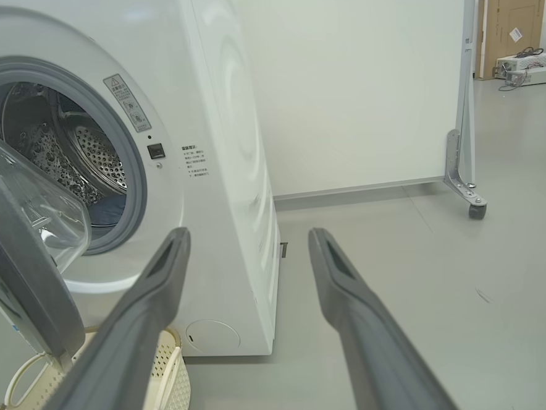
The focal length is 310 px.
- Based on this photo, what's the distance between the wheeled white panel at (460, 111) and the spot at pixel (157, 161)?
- Straight line: 94.8 cm.
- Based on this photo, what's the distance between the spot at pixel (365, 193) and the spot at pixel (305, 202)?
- Straight line: 23.2 cm.
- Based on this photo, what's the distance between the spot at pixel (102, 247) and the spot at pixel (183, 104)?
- Straight line: 29.0 cm.
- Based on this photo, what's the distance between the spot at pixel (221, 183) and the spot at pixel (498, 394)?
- Straight line: 54.3 cm.
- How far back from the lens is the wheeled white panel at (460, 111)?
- 99.9 cm, roughly.
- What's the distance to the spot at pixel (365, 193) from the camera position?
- 121.2 cm, roughly.
